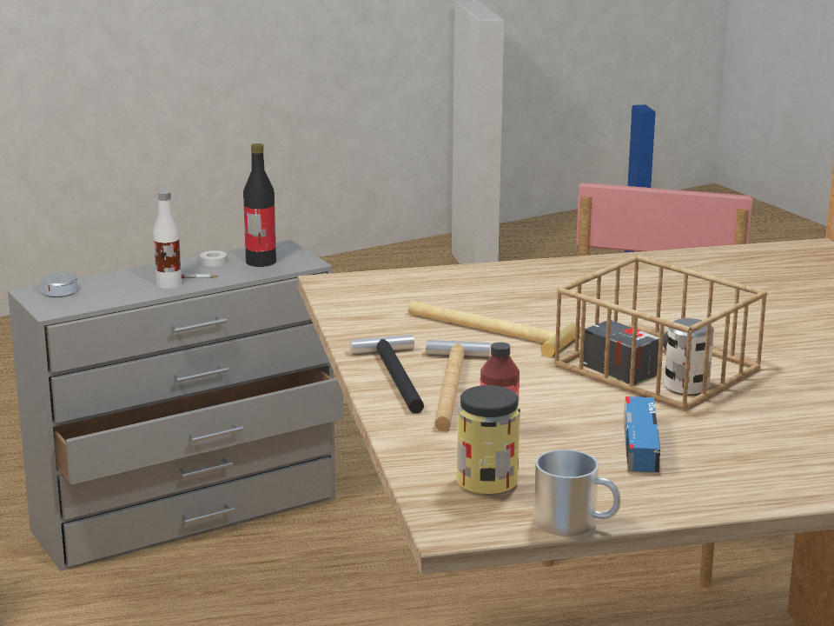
Depth to pixel [205, 422], please. I need it in feet.
=> 12.7 ft
From this vantage point, how far off is the hammer at pixel [453, 372] (feet)?
=> 8.8 ft
At what distance from the camera does the mug at pixel [569, 493] appear (feet)?
=> 7.2 ft
What's the depth to the box at pixel [641, 435] (feet)?
=> 8.0 ft
Say which is more distant from the camera: pixel [445, 223] or pixel [512, 449].
=> pixel [445, 223]
